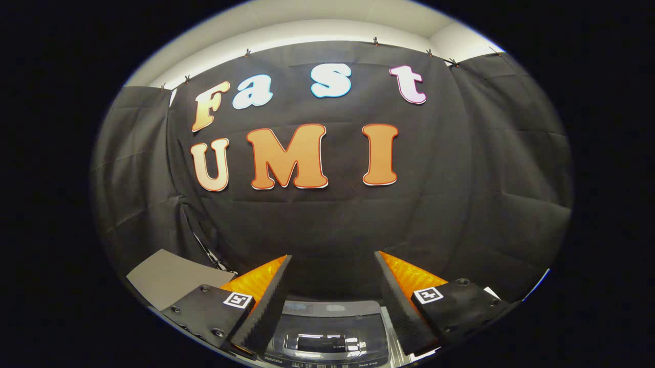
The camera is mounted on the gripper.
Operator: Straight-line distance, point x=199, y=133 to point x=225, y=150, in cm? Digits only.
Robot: 27.2
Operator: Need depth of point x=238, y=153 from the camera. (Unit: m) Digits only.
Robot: 0.750
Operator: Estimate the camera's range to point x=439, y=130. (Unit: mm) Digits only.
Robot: 681
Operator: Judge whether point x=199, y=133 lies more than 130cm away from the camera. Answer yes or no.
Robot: no
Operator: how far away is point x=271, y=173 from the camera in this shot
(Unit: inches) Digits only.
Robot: 30.8
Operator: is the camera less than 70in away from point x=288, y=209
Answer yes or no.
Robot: yes
